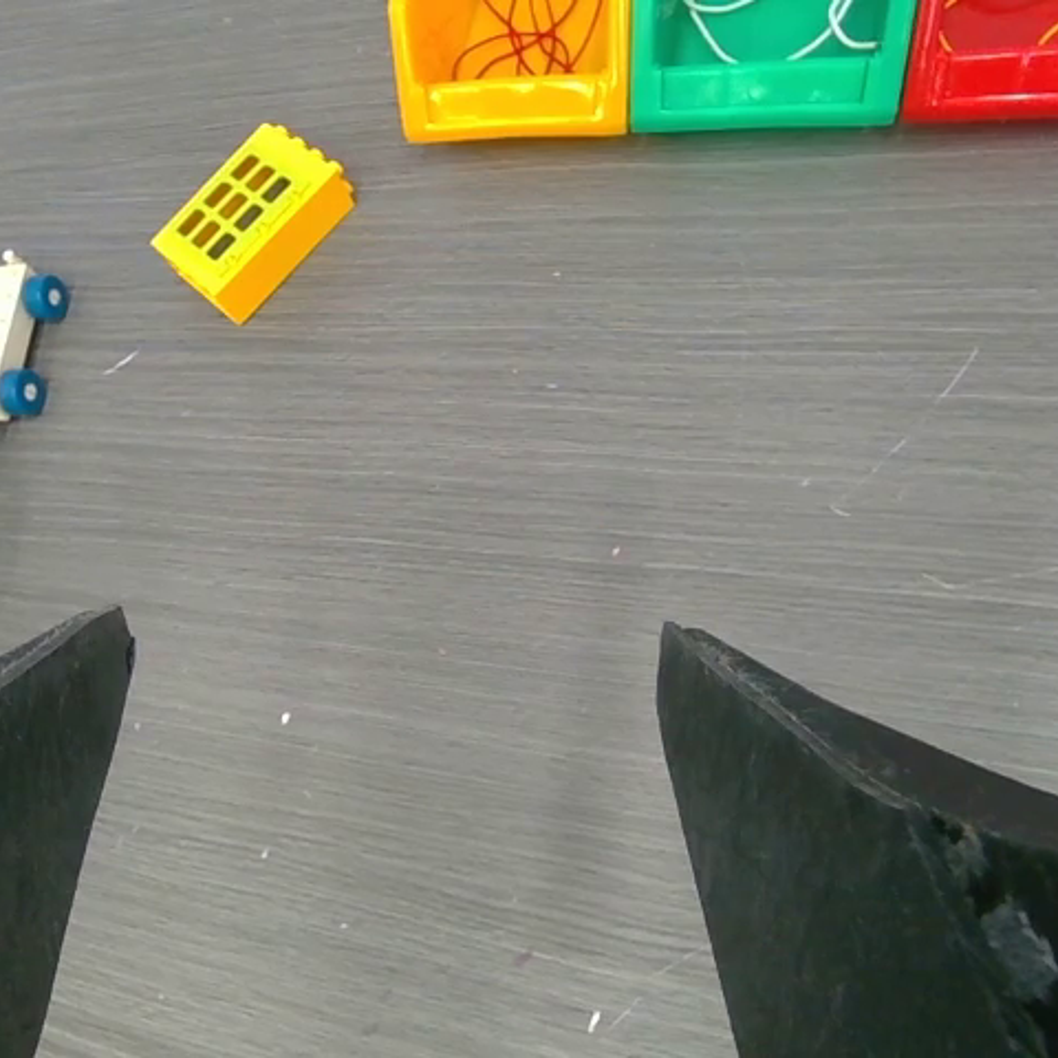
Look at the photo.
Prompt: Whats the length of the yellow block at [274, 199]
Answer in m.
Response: about 0.100 meters

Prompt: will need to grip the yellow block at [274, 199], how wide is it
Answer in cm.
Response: about 7.0 centimeters

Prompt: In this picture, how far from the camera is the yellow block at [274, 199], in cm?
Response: about 52.6 centimeters

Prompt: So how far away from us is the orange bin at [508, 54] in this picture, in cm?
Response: about 54.0 centimeters

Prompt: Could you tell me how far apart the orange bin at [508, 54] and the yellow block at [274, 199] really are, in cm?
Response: about 15.9 centimeters

